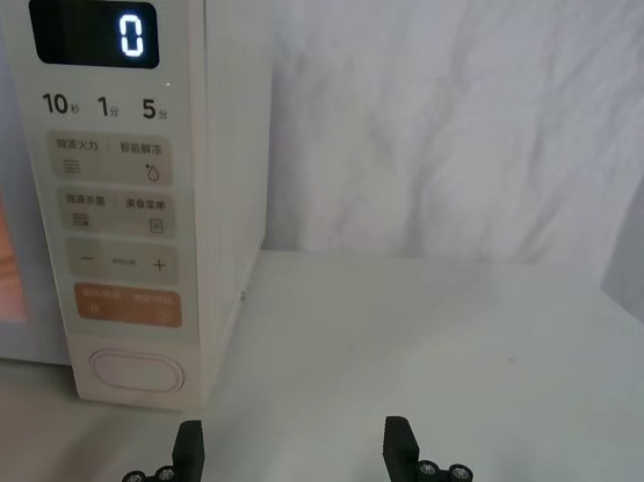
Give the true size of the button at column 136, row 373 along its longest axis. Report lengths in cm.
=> It comes to about 6 cm.
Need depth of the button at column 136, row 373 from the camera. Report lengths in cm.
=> Its depth is about 27 cm.
